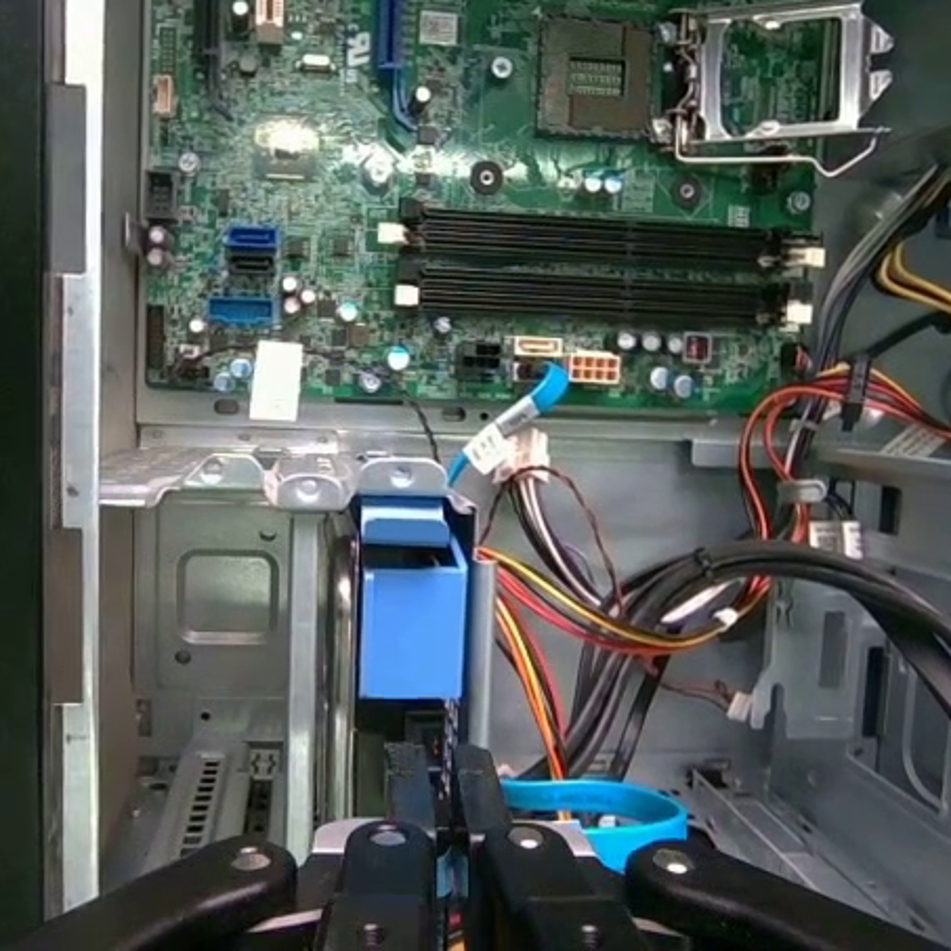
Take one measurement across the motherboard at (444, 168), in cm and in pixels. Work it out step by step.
True size ~ 24.1 cm
Endpoints: (148, 160), (813, 180)
Apparent size = sqrt((813 - 148)**2 + (180 - 160)**2) = 665 px
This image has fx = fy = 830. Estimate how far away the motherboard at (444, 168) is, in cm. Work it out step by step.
Depth = focal length * true size / apparent size = 830 * 24.1 / 665 = 30.1 cm
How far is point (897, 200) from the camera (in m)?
0.31
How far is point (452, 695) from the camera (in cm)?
16.6
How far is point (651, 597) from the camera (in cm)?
27.3
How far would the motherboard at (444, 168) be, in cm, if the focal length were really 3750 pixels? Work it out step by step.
Depth = focal length * true size / apparent size = 3750 * 24.1 / 665 = 135.9 cm
